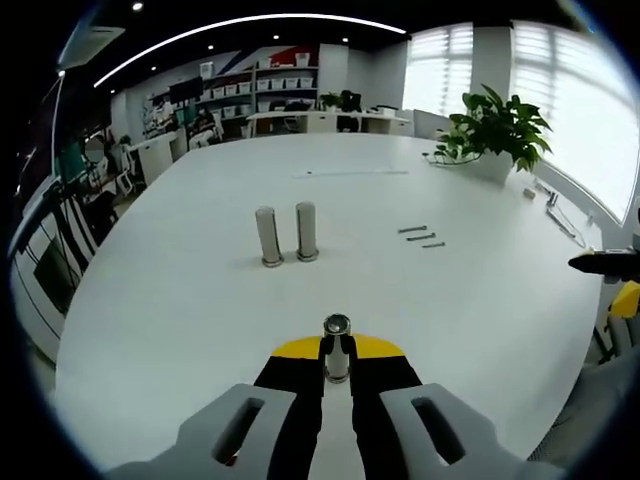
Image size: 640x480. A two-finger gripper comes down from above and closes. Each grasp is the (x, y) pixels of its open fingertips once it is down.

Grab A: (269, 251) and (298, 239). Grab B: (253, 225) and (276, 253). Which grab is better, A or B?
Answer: B

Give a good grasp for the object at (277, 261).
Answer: [[249, 240], [287, 233]]

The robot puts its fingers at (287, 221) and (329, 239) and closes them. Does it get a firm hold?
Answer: Yes

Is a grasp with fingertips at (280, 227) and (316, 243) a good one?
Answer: No

